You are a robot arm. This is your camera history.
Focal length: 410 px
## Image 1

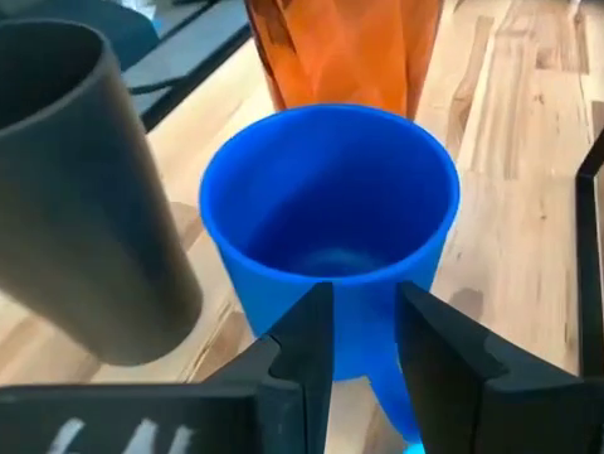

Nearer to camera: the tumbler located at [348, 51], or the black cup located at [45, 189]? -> The black cup
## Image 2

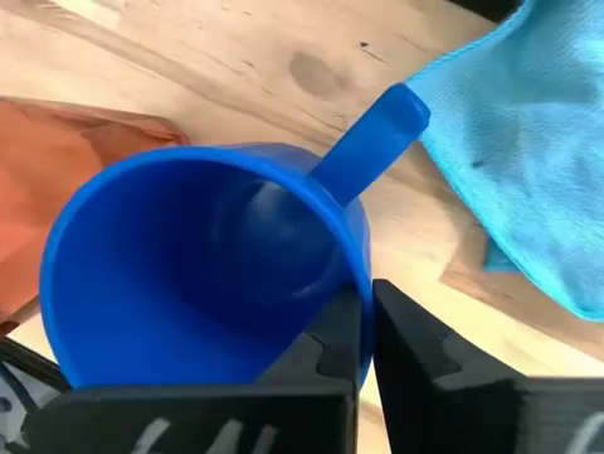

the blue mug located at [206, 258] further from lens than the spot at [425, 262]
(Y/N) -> N
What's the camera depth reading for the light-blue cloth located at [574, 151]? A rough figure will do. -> 17 cm
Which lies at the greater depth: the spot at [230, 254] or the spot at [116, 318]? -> The spot at [230, 254]
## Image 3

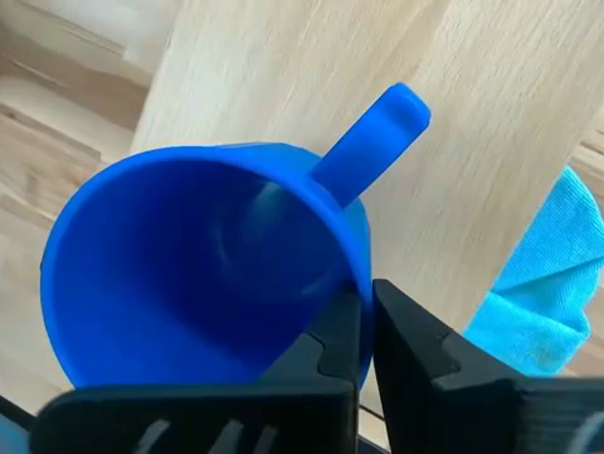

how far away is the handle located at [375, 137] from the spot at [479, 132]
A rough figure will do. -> 10 cm
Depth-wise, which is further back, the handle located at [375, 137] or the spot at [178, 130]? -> The spot at [178, 130]
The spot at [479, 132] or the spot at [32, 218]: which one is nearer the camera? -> The spot at [479, 132]
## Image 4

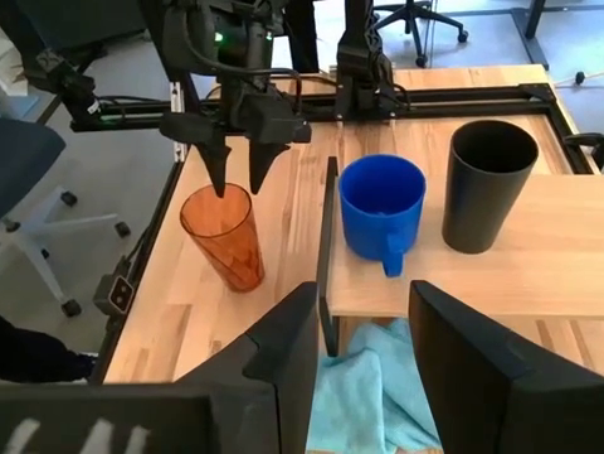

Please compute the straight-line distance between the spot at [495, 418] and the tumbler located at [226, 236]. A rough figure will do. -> 46 cm
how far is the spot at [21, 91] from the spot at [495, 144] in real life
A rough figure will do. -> 330 cm
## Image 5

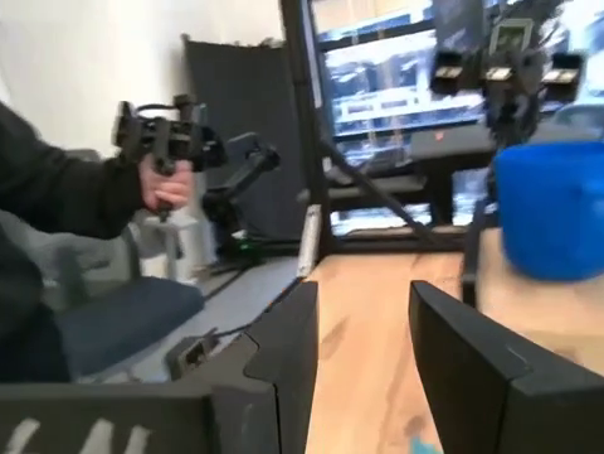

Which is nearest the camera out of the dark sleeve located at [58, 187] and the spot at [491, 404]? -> The spot at [491, 404]
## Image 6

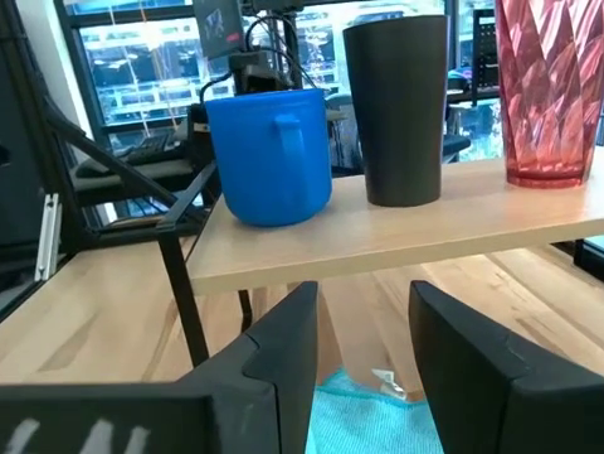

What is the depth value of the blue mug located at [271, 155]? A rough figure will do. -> 27 cm
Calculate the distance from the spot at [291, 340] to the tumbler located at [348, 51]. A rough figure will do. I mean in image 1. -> 13 cm
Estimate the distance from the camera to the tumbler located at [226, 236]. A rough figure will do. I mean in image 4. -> 50 cm
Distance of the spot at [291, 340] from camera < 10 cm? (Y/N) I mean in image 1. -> Y
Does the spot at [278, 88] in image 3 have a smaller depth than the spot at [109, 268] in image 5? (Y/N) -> Y
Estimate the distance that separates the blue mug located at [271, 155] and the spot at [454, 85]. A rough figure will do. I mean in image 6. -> 261 cm
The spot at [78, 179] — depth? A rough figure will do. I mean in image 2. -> 14 cm
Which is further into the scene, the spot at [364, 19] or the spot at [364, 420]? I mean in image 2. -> The spot at [364, 420]
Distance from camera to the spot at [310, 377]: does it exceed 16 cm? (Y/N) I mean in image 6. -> N
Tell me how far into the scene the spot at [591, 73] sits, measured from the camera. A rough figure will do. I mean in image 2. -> 15 cm
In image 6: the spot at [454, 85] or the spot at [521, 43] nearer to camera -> The spot at [521, 43]
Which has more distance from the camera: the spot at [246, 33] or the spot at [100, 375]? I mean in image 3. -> The spot at [246, 33]
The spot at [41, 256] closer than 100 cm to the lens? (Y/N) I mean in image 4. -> N
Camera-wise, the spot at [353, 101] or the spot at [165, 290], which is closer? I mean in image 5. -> The spot at [165, 290]
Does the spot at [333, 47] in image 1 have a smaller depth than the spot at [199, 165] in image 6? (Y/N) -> Y
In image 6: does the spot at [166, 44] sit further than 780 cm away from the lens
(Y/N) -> N
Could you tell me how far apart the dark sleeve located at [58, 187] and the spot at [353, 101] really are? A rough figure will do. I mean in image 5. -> 356 cm
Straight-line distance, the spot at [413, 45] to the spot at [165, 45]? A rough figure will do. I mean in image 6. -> 379 cm
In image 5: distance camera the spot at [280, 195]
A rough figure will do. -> 367 cm
